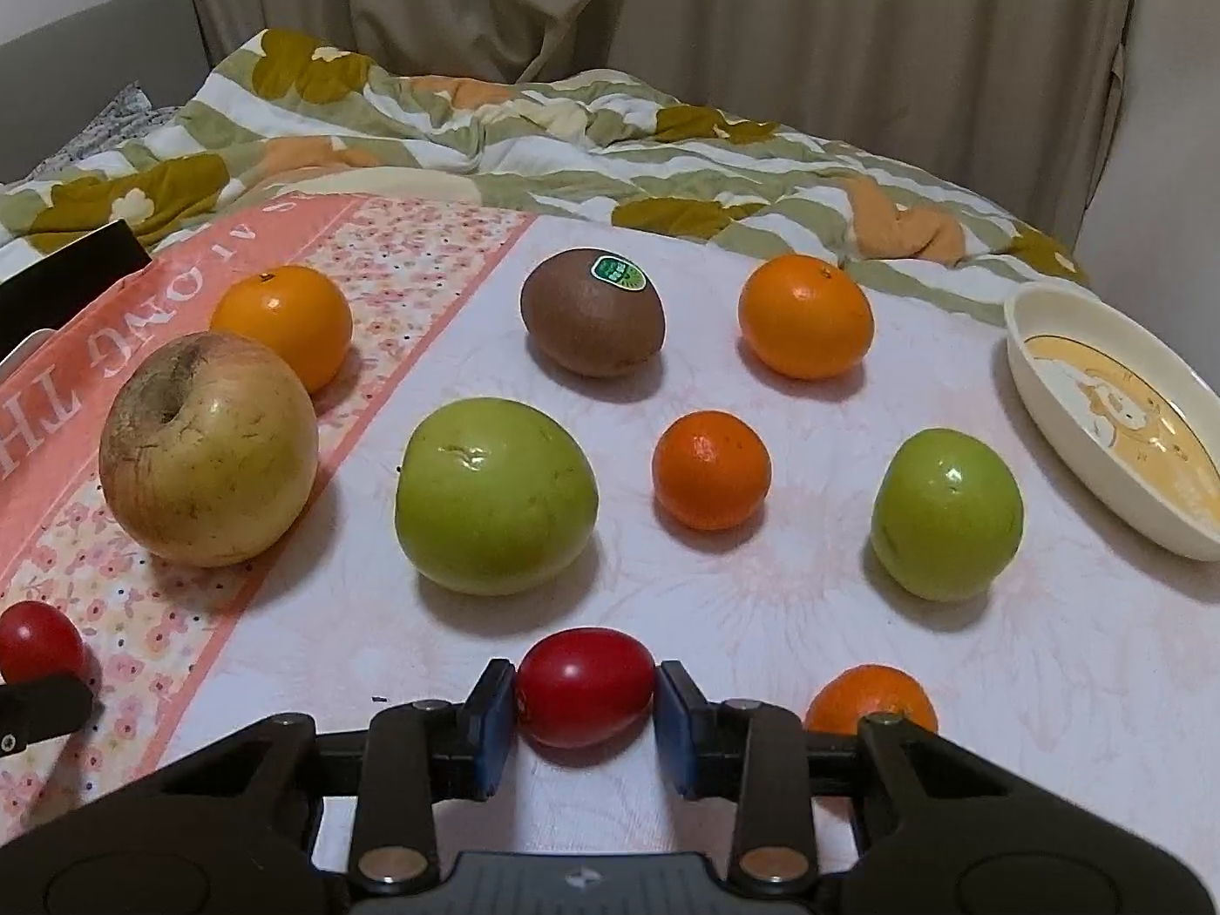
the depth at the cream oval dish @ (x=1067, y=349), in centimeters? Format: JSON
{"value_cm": 29.7}
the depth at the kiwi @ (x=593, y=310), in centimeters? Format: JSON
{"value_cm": 22.9}
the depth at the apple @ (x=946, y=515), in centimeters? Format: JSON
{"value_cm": 16.7}
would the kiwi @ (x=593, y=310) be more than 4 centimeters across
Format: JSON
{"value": true}
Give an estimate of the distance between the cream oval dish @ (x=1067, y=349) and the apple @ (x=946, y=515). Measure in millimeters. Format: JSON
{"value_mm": 248}
